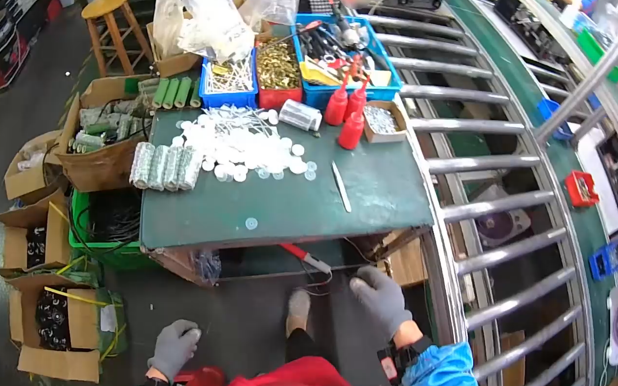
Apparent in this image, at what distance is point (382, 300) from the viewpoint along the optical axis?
1.487 feet

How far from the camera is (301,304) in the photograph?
121.8cm

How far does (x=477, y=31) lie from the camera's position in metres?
1.369

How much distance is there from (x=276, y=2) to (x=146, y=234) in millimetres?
763

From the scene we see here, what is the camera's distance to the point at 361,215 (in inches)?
26.56

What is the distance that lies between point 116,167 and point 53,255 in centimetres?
51.6

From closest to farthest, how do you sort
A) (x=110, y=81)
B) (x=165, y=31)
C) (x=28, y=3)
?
(x=165, y=31) → (x=110, y=81) → (x=28, y=3)

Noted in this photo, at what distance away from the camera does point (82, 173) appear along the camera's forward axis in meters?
0.856

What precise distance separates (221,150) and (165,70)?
1.126 ft

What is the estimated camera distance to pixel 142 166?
1.949ft

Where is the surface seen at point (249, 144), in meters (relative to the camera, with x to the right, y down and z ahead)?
(-0.141, -0.116, 0.702)

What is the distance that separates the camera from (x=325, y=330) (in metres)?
1.347

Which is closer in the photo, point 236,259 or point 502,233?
point 236,259

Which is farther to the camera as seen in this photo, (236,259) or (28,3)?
(28,3)

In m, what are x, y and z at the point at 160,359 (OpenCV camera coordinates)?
(-0.249, 0.290, 0.407)

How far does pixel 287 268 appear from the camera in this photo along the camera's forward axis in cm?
104.6

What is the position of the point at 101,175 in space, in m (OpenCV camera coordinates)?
(-0.759, -0.062, 0.906)

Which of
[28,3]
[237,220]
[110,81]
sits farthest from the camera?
[28,3]

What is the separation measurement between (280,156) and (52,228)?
107.4 centimetres

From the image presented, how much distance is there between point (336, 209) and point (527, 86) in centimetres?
136.5

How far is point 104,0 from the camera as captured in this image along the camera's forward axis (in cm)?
112.6

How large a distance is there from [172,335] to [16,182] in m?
1.244

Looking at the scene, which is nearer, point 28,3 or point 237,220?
point 237,220
